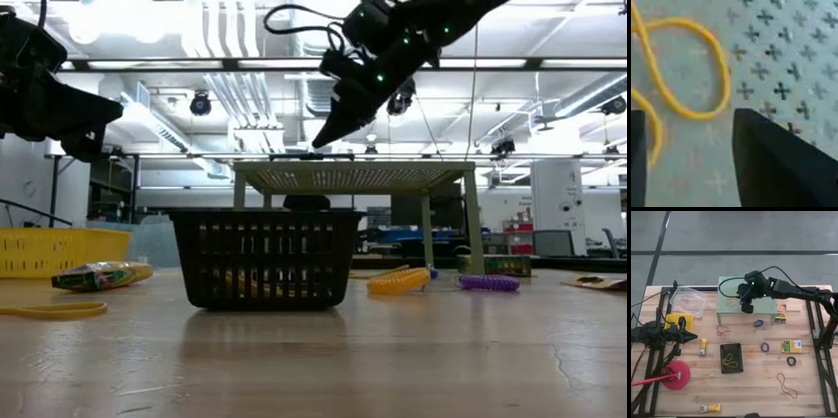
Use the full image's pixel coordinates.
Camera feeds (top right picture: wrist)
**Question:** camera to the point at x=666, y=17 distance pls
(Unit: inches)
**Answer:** Somewhere near 6.7 in.

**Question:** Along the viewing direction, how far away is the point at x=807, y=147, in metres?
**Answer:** Roughly 0.090 m.

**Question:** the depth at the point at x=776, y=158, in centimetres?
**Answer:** Around 8.4 cm.

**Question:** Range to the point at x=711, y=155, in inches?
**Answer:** 6.3 in.

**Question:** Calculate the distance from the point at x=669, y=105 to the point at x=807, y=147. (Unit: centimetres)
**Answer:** Roughly 7.6 cm in a straight line.

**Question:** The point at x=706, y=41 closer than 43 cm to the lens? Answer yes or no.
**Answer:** yes

